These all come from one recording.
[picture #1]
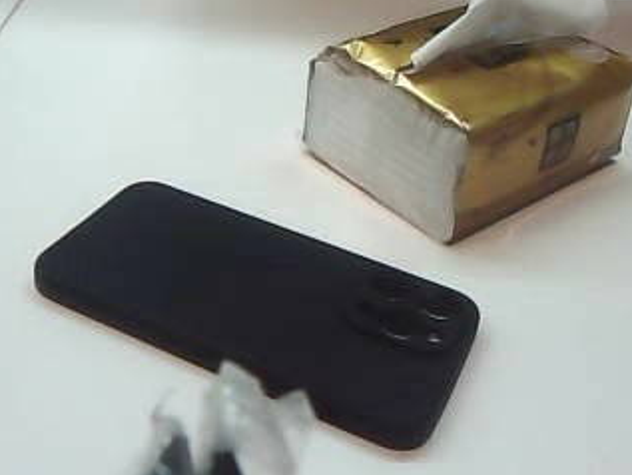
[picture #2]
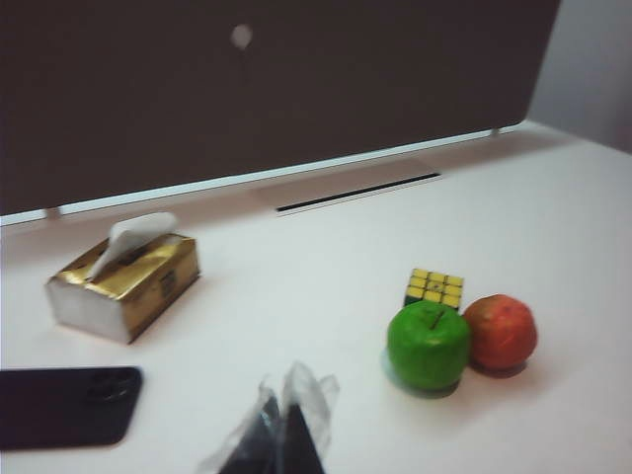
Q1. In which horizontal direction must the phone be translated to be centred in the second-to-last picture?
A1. right

